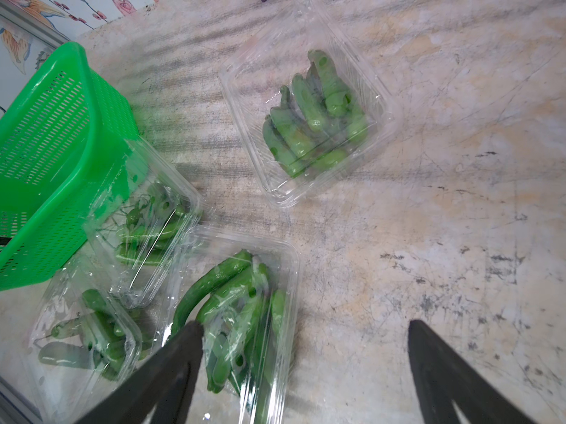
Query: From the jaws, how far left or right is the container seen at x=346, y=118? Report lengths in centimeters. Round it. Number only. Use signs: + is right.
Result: 4
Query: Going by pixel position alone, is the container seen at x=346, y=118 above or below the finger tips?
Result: above
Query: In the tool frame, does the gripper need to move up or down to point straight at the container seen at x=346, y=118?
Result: up
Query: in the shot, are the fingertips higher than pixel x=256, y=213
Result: no
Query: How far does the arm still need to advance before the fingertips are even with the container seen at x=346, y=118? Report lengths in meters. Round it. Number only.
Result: 0.18
